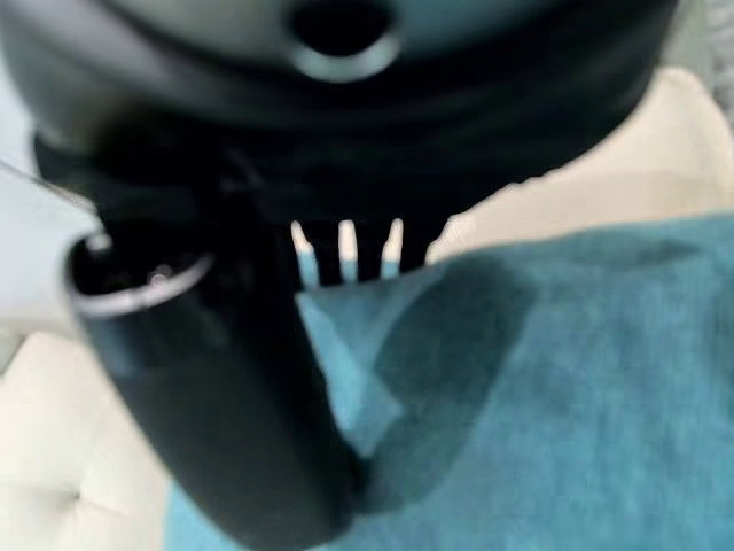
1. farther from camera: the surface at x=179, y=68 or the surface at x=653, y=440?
surface at x=653, y=440
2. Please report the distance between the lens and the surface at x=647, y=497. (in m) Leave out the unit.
0.078
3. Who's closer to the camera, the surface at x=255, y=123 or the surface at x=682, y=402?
surface at x=255, y=123
